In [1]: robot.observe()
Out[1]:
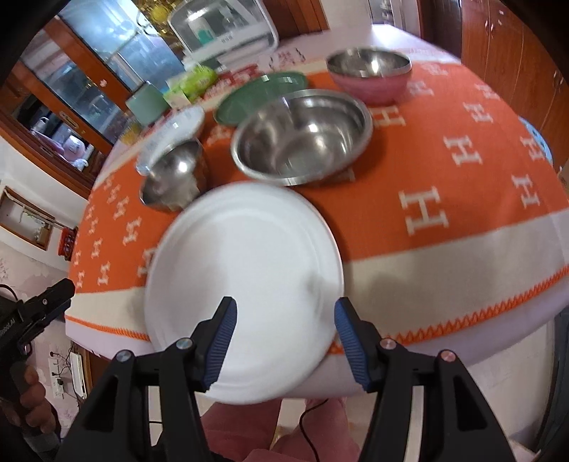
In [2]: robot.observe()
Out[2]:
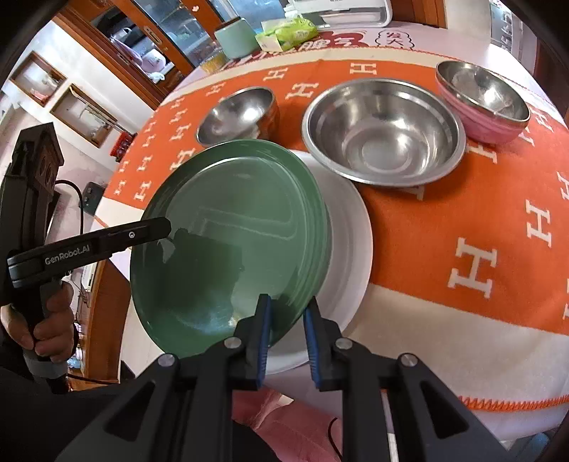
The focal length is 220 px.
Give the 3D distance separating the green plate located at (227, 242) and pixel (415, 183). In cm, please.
Around 14.5 centimetres

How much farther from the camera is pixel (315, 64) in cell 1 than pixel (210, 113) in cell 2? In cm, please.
8.7 centimetres

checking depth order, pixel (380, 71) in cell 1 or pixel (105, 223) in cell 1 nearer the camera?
Pixel (380, 71) in cell 1

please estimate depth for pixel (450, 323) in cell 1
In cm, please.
Around 13.6 centimetres

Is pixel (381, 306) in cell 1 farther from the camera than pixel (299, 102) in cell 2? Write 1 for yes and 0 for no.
0

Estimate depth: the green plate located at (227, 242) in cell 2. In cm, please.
Around 16.4 centimetres

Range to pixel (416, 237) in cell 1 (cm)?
Around 17.2 centimetres

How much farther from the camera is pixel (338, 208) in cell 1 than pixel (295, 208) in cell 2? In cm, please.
6.4 centimetres

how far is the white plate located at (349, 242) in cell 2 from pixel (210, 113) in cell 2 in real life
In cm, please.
Around 25.3 centimetres

